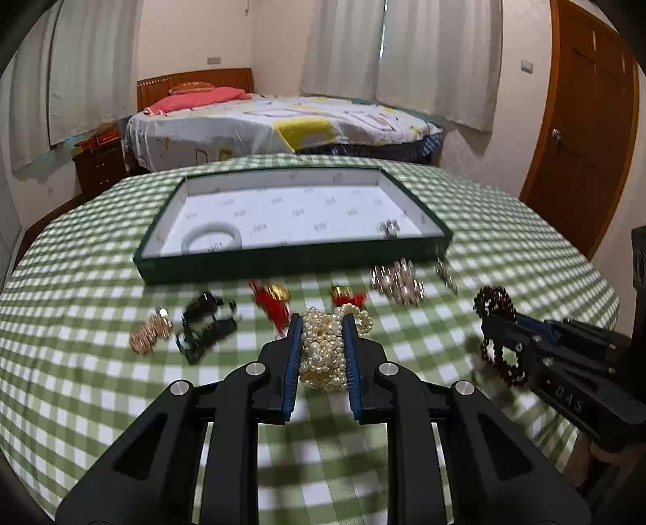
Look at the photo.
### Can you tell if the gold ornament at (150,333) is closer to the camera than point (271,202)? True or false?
true

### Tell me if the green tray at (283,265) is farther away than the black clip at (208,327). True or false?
true

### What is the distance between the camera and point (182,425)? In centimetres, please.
5.1 cm

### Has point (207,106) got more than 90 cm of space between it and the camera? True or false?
true

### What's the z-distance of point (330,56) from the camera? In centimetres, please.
156.8 cm

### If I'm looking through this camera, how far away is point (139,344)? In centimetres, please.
15.0 cm

